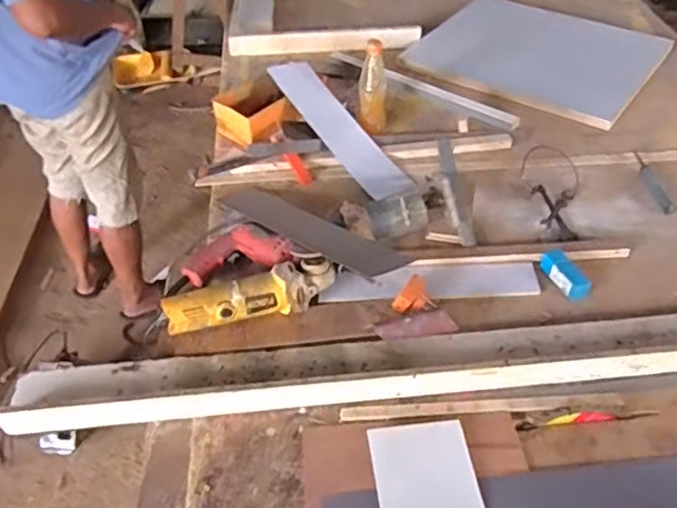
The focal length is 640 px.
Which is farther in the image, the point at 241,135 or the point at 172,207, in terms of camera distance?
the point at 172,207

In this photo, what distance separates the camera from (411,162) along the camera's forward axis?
53.78 inches

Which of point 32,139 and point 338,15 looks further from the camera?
point 338,15

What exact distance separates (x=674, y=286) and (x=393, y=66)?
0.86 meters

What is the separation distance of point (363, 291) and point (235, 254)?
226mm

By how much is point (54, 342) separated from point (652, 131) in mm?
1622

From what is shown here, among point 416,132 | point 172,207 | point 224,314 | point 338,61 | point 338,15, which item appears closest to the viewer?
point 224,314

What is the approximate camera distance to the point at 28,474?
175.9cm

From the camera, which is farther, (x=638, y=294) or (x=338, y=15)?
(x=338, y=15)

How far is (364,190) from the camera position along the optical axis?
1260 millimetres

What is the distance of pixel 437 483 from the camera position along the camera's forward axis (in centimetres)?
77.7

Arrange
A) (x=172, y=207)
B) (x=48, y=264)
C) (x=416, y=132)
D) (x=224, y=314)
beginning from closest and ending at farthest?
(x=224, y=314), (x=416, y=132), (x=48, y=264), (x=172, y=207)

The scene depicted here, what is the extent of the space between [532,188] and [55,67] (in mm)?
1103

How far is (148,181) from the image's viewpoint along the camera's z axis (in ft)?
8.38

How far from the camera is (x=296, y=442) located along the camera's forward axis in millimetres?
855

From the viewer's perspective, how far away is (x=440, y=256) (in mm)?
1110

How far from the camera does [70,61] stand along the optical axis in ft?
4.84

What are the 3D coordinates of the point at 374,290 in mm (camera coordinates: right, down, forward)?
(58, 58, 1029)

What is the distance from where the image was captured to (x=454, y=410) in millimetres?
883

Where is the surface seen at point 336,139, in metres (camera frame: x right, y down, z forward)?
(-0.004, -0.231, 1.295)

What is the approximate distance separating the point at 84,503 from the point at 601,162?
1500 millimetres

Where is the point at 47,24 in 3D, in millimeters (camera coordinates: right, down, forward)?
(-573, -452, 1266)

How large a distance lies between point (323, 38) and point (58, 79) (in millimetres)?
652
